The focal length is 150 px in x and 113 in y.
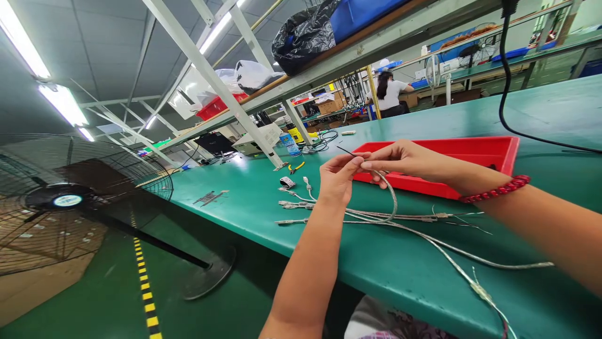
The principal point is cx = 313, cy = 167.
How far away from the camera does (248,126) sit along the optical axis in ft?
2.25

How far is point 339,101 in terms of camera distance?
3.15 metres

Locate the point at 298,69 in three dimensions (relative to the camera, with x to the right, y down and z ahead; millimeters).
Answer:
(-42, -369, 418)

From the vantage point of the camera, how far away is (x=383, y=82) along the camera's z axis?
83.43 inches

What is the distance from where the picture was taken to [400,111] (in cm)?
239.8

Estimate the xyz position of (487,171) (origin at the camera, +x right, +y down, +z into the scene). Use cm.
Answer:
(19.1, 0.5, 16.1)

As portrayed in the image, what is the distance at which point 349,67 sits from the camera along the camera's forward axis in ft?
2.04

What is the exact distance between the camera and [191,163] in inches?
92.47

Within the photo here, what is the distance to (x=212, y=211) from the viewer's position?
60.4 cm

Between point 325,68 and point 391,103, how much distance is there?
2287 millimetres

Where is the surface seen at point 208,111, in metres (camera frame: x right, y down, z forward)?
(-0.583, -0.421, 0.822)

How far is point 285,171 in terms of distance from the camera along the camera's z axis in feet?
2.48

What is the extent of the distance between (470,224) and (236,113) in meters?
0.84

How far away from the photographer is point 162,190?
1491 mm

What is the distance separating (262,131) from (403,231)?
4.721 ft
